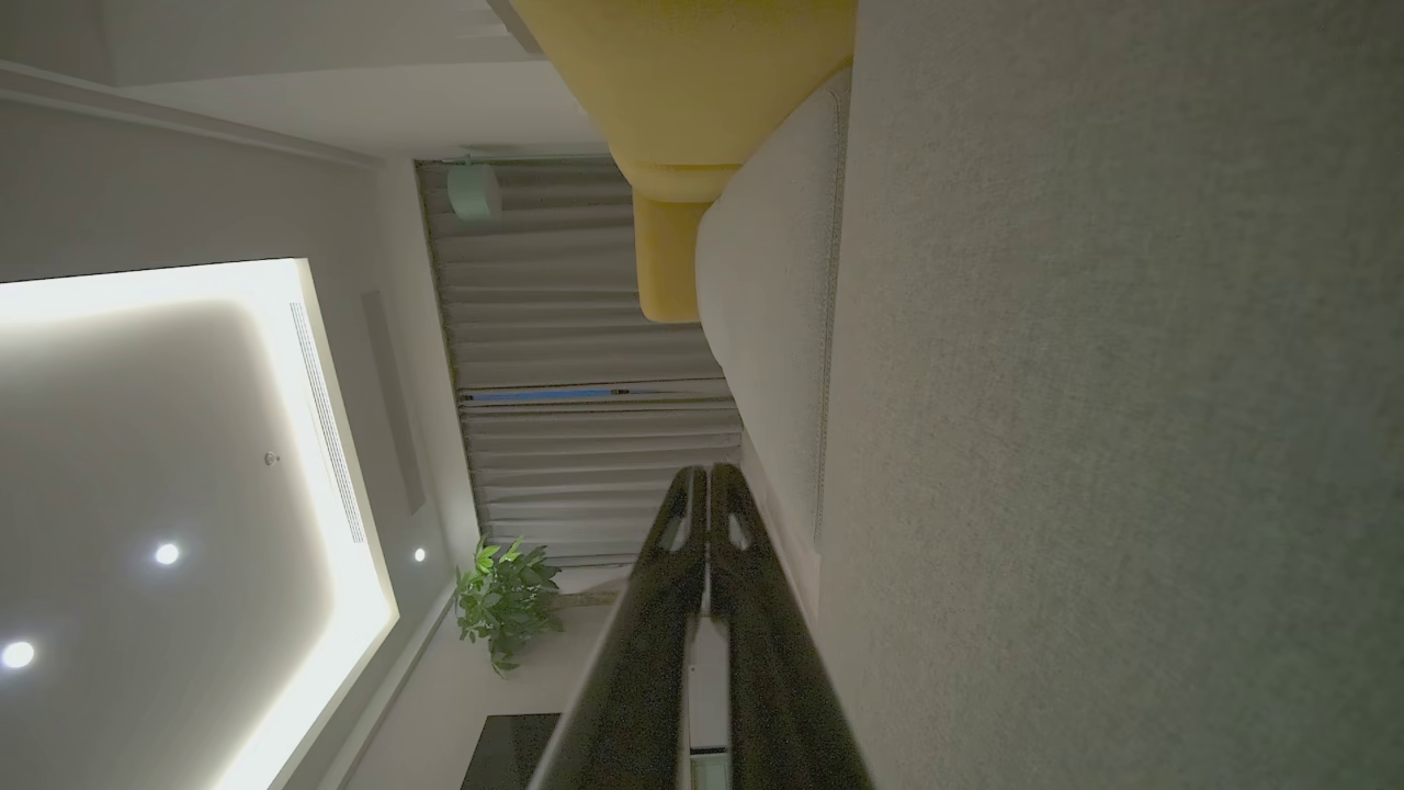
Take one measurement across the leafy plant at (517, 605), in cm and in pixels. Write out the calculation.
Real size ≈ 59.0 cm
Edge pixels: (459, 614), (554, 600)
Size in pixels = √((554 - 459)² + (614 - 600)²) = 96 px
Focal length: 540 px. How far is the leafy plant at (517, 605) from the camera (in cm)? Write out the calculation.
Depth = focal length · real size / size in pixels = 540 · 59.0 / 96 = 331.9 cm
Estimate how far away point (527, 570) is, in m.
3.51
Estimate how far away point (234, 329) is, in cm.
228.0
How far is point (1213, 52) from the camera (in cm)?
10.7
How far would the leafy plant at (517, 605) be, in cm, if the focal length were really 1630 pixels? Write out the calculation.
Depth = focal length · real size / size in pixels = 1630 · 59.0 / 96 = 1001.8 cm
